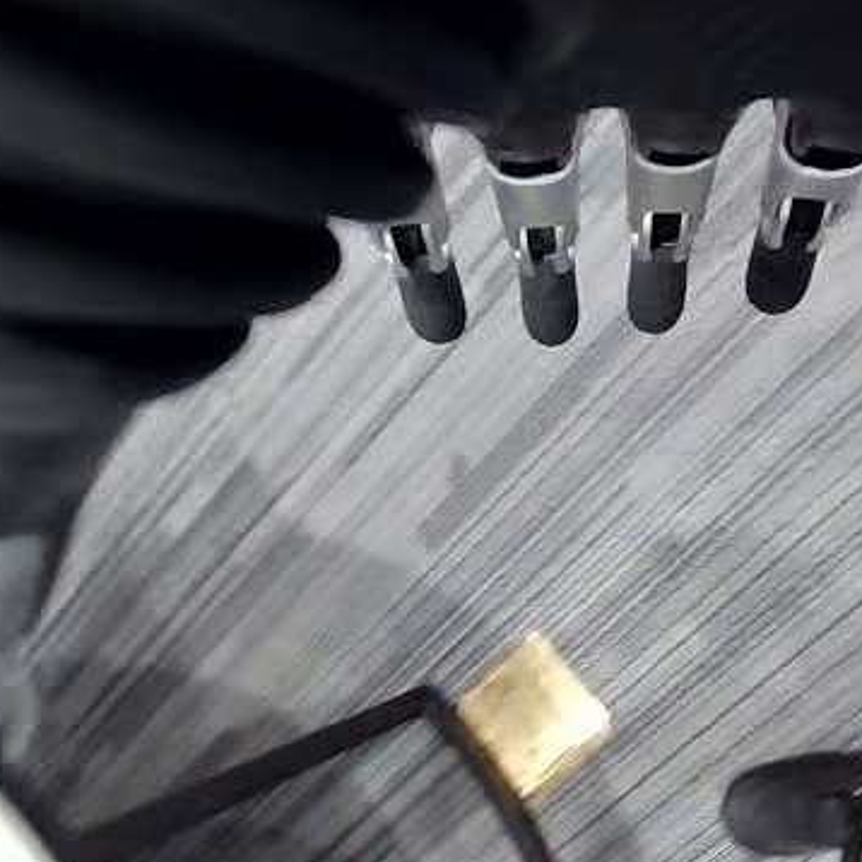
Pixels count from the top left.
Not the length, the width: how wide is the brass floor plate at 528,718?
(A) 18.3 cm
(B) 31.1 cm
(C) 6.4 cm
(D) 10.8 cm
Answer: (D)
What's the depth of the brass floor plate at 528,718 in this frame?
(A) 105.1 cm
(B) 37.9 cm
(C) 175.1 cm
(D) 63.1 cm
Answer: (D)
